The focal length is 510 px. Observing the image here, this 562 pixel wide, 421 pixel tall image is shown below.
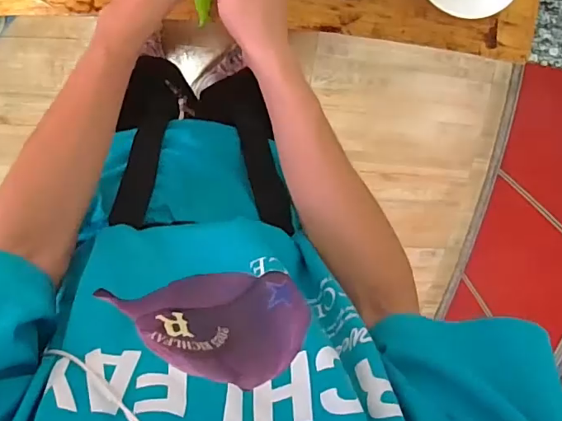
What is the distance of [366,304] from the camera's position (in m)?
0.401

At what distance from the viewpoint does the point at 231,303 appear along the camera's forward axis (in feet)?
1.098

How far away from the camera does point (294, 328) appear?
303mm

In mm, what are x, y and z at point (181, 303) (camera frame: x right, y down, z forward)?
(-64, 62, 326)

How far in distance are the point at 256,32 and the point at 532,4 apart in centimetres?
43.8

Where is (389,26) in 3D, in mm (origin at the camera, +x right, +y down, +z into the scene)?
(142, -223, 589)

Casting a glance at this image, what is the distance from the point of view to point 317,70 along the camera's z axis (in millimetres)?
1366

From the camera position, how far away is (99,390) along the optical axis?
0.244m

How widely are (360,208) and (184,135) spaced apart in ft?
0.708

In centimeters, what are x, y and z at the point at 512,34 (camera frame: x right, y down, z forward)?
(32.7, -22.6, 61.1)

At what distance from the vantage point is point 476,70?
136.5cm

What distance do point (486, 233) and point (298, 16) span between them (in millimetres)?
1185

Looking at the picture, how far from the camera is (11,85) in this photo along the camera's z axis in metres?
1.275

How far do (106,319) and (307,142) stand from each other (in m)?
0.216

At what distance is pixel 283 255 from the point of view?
40.7cm

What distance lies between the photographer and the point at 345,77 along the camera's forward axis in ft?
4.446
